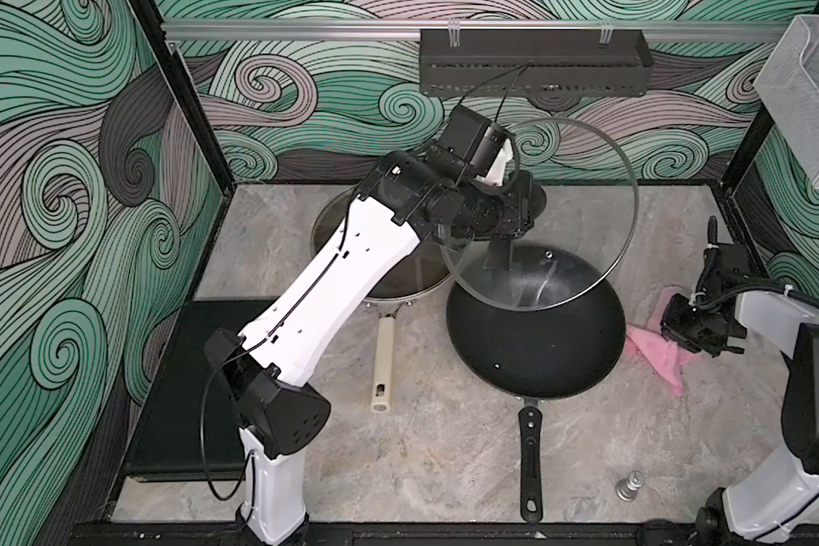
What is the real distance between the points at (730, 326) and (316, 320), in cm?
60.3
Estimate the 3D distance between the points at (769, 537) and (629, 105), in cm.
80.4
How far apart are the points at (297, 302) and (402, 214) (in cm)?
12.2
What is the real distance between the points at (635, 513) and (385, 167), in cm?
65.3
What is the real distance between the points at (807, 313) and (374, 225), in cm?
47.1
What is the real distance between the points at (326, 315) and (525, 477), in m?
0.43
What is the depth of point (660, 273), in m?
1.07
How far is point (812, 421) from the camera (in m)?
0.48
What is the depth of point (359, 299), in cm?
50.3
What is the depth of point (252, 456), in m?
0.54
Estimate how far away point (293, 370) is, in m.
0.45
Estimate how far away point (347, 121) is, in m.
1.16
